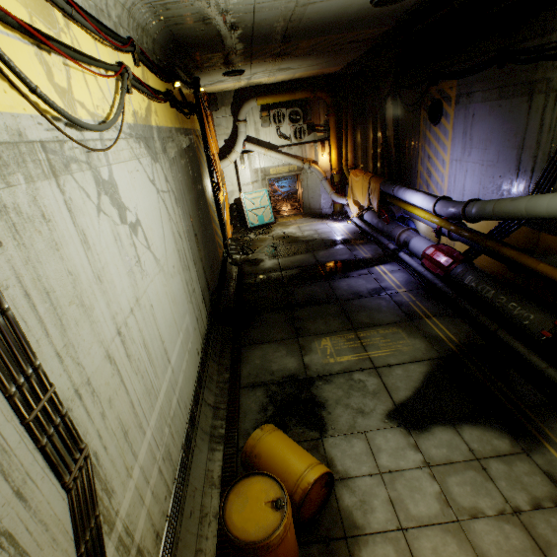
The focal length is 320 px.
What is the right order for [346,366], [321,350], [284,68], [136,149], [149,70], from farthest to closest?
[284,68]
[321,350]
[346,366]
[149,70]
[136,149]

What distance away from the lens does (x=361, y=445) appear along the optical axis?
5418 mm

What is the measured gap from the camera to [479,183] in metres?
9.42

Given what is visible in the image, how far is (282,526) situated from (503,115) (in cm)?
1003

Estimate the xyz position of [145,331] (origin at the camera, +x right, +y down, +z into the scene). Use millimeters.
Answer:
(-1704, 677, 3972)

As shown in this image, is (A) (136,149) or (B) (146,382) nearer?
(B) (146,382)

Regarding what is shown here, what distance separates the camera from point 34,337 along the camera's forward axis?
2129 millimetres

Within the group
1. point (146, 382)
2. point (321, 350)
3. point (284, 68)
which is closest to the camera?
point (146, 382)

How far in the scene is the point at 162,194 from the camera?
5518 mm

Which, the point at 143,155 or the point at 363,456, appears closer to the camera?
the point at 143,155

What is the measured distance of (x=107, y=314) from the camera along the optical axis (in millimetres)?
3126

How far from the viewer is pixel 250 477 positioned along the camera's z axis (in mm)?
3916

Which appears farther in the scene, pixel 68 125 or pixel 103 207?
pixel 103 207

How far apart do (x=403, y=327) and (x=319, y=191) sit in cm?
1195

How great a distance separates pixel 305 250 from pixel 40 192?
11943 millimetres

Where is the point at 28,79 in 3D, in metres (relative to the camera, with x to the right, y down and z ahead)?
(-1.83, -1.46, 2.22)

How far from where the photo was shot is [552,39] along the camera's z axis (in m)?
6.63

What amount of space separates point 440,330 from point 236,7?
8.19m

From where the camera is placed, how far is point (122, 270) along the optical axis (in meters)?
3.59

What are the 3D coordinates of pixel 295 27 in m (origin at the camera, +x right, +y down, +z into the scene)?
(0.39, -6.05, 7.53)

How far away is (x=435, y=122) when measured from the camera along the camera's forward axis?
1093cm

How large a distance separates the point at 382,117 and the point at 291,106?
15.8 feet

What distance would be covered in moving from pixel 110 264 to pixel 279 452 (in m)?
3.46
